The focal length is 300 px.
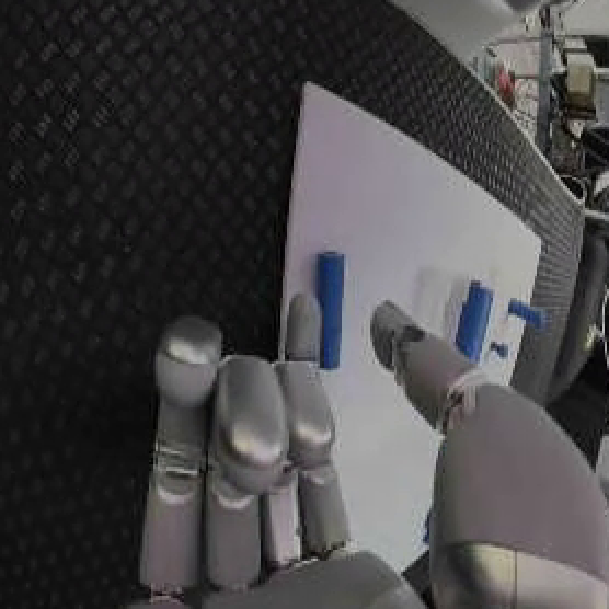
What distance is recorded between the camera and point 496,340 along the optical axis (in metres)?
0.292

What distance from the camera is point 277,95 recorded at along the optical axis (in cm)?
13.6

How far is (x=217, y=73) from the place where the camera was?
4.76 inches

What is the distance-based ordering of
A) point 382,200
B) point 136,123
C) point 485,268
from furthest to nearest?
point 485,268, point 382,200, point 136,123

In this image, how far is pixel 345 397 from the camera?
0.187m

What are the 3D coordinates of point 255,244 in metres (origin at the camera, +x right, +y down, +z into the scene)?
(-0.024, -0.024, 0.145)

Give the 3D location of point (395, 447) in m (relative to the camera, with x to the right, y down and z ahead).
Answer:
(0.077, 0.098, 0.229)

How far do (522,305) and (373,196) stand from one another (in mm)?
229

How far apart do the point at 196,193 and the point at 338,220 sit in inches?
2.95

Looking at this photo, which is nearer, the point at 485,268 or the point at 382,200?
the point at 382,200

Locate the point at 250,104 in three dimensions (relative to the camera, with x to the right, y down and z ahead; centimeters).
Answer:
(-2.7, -7.6, 13.1)

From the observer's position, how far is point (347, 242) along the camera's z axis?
16.7 centimetres

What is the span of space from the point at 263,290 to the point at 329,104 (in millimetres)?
85

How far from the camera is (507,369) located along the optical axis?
34.3 cm

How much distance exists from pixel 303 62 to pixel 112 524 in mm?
216

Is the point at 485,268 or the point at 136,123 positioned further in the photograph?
the point at 485,268

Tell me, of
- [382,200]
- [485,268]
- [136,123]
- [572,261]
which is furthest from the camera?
[572,261]

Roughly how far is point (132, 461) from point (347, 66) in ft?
0.656

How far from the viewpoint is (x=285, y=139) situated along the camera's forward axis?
143 mm

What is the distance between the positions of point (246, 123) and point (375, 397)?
162 mm

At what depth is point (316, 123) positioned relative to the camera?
145 mm

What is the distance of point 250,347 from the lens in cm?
15.2

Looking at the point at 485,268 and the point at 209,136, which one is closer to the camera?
the point at 209,136
